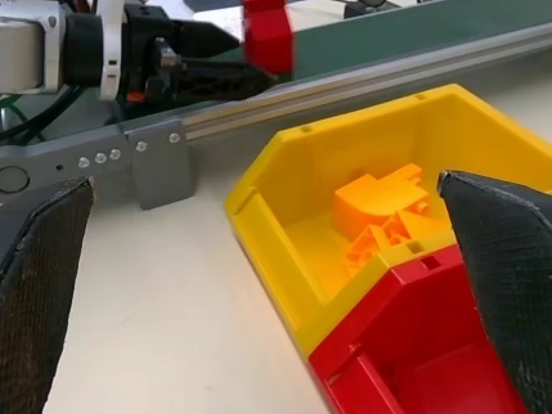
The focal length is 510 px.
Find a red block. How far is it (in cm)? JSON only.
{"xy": [266, 28], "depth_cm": 36.7}
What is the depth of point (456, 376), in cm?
24.8
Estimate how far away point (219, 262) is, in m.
0.333
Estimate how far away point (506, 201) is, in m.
0.082
